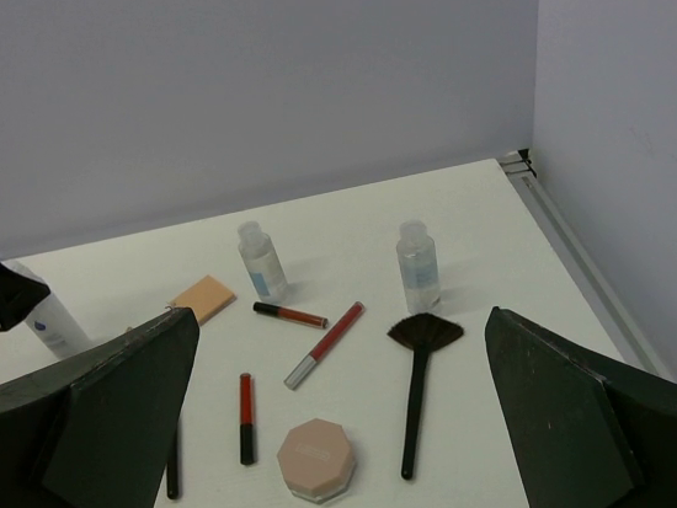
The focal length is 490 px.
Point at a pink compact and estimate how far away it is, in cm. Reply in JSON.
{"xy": [314, 459], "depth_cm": 41.7}
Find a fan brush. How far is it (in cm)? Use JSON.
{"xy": [417, 381], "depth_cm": 47.6}
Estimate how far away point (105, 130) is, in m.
0.750
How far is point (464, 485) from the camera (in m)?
0.401
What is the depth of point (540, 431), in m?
0.107
